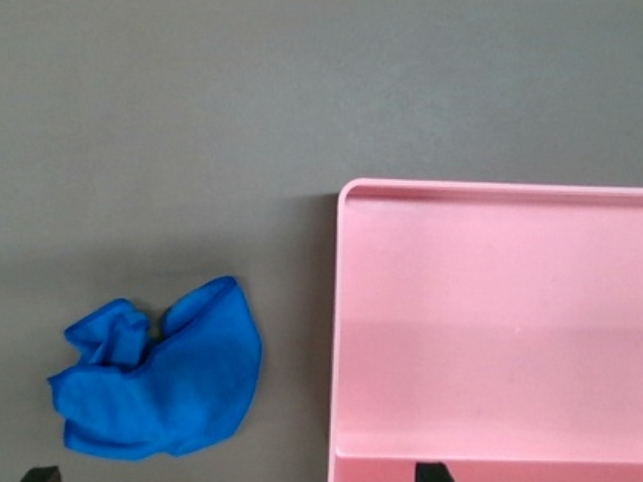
(1) Is the pink opaque bin @ (561, 343) closer to the image's left edge than to its right edge?
Solution: no
(2) Which vertical rule-of-thirds line is the pink opaque bin @ (561, 343) farther from: right or left?
Solution: left
(3) Suppose I mirror this picture across its vertical axis. Would the cloth @ (139, 397) then appear on the left or right?
Solution: right
